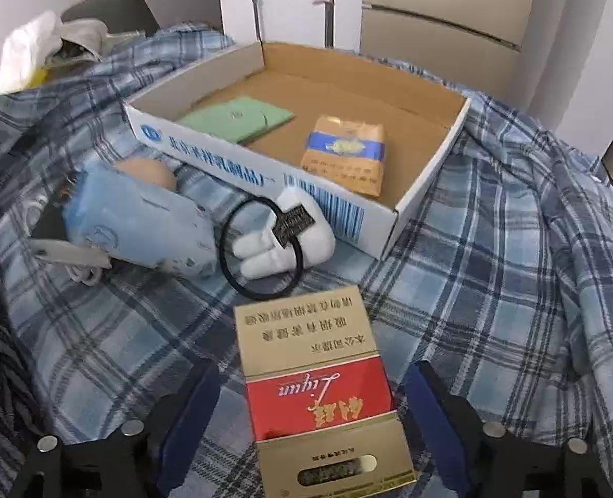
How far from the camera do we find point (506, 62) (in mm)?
735

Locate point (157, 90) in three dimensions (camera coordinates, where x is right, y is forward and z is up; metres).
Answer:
(-0.133, 0.242, 0.146)

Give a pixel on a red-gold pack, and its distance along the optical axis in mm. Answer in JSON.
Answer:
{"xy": [321, 396], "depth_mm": 110}

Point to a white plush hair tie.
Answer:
(282, 240)

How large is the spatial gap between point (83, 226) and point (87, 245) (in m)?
0.015

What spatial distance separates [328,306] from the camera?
0.134 meters

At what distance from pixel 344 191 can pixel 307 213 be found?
2.1 cm

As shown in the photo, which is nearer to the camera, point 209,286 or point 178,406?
point 178,406

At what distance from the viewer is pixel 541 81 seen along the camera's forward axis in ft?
3.373

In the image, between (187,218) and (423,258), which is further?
(423,258)

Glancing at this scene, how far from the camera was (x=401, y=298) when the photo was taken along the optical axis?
162 millimetres

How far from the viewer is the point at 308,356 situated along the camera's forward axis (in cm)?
12.0

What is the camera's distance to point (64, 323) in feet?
0.471

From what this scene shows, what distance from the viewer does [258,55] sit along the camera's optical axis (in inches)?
12.61

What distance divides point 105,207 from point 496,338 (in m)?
0.199

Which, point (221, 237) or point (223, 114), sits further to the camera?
point (223, 114)

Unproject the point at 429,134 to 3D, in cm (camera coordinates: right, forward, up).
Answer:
(10.7, 25.7, 10.4)

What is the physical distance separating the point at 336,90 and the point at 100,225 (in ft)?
0.878

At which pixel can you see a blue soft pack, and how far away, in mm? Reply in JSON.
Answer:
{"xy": [139, 219], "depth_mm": 128}

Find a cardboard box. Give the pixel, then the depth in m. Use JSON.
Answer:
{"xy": [254, 178], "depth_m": 0.189}

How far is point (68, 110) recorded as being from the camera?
279 millimetres
